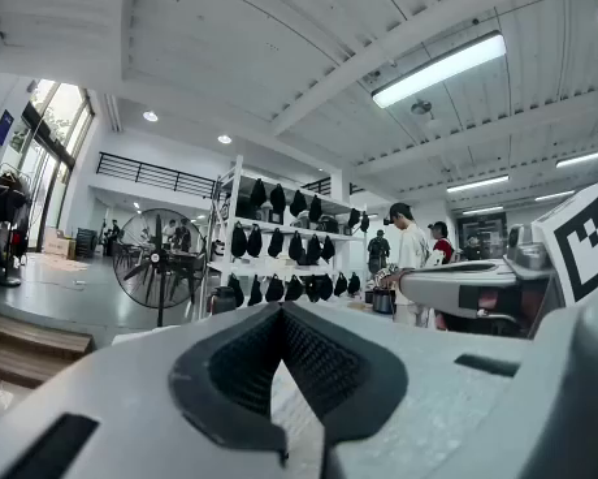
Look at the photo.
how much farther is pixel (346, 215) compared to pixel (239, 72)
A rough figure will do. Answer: Roughly 1.3 m.
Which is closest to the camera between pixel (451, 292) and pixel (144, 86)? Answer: Pretty sure it's pixel (451, 292).
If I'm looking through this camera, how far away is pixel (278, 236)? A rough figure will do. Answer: Close to 1.8 m.
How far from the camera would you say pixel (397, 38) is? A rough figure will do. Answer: About 1.0 m from the camera.
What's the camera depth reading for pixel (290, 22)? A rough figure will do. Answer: Approximately 1.0 m.
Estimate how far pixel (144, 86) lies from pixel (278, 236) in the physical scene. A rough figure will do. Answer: approx 2.2 m
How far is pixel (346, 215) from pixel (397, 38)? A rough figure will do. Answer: About 2.2 m.
